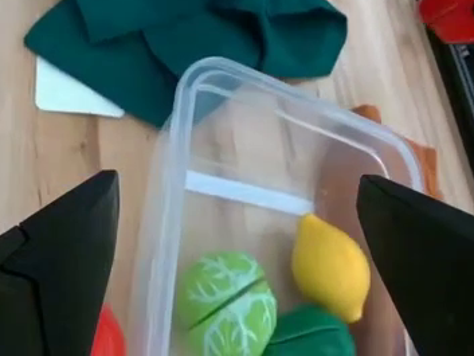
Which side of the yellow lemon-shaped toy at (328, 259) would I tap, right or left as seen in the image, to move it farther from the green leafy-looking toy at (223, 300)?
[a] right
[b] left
b
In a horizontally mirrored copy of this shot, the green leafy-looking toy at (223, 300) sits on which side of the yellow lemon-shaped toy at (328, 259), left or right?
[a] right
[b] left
a
